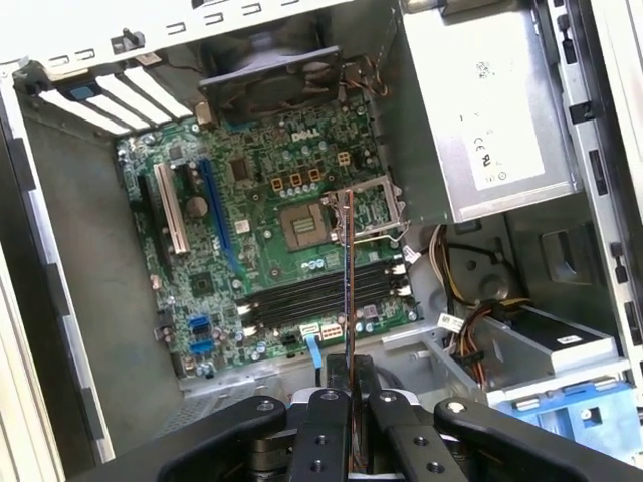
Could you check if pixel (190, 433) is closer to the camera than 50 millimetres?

Nope.

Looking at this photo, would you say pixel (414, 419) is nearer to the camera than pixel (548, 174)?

Yep.

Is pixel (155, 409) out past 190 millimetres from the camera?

Yep.

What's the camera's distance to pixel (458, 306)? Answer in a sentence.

In camera coordinates, pixel (458, 306) has a depth of 386 millimetres.

